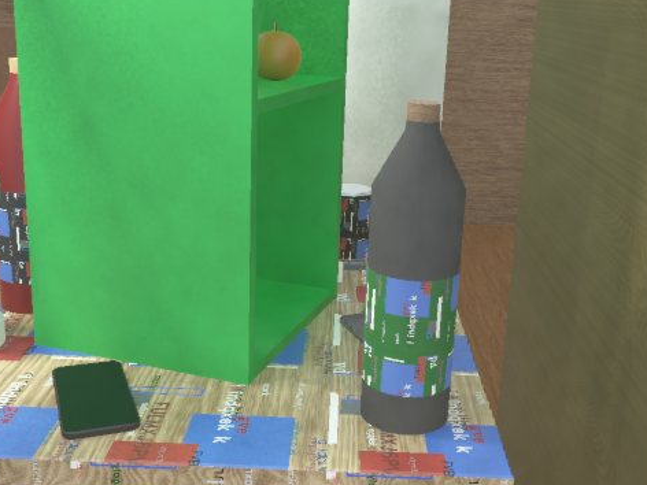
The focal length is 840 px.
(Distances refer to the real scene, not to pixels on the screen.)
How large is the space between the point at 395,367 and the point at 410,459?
0.274ft

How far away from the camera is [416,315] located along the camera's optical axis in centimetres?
77.2

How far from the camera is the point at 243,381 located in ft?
2.946

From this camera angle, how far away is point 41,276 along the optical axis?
0.952 m

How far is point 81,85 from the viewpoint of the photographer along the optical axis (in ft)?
2.854

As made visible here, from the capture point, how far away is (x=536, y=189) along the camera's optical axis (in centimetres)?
129.1

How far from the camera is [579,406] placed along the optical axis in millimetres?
1024

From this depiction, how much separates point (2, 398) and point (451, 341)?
0.450 m

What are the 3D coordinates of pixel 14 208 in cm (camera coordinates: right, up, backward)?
(-37.3, 4.1, -102.8)

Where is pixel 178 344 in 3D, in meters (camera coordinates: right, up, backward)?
(-0.155, -0.110, -0.913)

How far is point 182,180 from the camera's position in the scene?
85.9 centimetres

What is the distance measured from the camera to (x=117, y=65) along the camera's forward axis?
2.788 feet

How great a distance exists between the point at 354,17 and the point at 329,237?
19.90 inches
